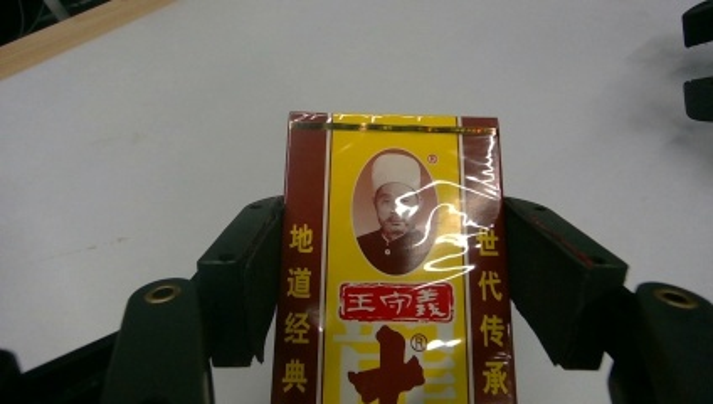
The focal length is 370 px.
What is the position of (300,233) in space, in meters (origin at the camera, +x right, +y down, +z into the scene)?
(-0.014, 0.007, 0.088)

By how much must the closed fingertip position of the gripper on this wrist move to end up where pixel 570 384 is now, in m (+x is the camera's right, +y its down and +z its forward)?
(0.073, 0.063, 0.026)

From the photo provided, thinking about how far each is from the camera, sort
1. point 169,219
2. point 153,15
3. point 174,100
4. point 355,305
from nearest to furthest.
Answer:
point 355,305, point 169,219, point 174,100, point 153,15

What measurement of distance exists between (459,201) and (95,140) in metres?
0.228

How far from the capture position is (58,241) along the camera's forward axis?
0.601 ft

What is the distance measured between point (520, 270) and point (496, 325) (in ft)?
0.045

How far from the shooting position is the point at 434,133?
0.310ft

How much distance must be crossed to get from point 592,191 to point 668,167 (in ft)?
0.149

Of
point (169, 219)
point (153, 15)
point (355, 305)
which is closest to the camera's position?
point (355, 305)

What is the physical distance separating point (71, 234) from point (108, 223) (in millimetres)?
18

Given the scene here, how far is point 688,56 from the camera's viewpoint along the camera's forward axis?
0.768 ft

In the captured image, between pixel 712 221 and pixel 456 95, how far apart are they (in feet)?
0.463

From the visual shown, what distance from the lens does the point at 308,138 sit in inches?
3.67

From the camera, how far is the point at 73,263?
0.578 feet

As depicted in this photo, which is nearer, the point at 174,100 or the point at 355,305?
the point at 355,305

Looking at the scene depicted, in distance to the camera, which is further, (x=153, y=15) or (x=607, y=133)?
(x=153, y=15)

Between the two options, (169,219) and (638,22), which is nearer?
(169,219)

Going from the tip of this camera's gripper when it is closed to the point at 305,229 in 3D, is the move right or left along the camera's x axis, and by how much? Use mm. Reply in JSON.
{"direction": "left", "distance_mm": 22}

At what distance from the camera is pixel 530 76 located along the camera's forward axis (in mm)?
231

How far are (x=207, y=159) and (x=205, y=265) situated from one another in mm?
157

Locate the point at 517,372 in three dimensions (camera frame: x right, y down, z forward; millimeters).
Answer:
(63, 67, 142)

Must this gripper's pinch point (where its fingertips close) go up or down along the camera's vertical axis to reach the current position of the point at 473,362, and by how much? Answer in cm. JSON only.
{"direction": "down", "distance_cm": 2.8}

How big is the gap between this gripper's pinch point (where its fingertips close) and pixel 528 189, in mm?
109

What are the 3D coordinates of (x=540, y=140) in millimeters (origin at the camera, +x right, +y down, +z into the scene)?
(103, -35, 204)

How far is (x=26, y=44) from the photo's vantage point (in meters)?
0.303

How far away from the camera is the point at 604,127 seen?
0.207m

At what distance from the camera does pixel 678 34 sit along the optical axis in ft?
0.808
